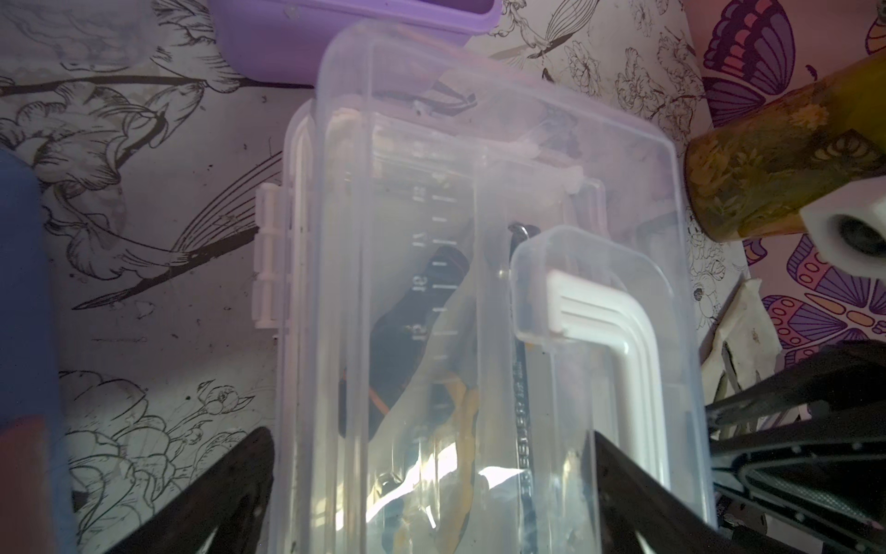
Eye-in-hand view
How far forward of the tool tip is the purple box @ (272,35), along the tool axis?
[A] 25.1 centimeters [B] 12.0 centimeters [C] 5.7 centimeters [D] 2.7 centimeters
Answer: B
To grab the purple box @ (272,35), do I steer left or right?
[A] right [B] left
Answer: B
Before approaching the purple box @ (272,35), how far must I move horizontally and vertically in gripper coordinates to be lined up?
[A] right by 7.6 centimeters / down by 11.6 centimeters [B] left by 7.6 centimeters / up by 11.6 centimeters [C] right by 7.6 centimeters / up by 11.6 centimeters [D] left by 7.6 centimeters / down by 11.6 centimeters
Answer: B
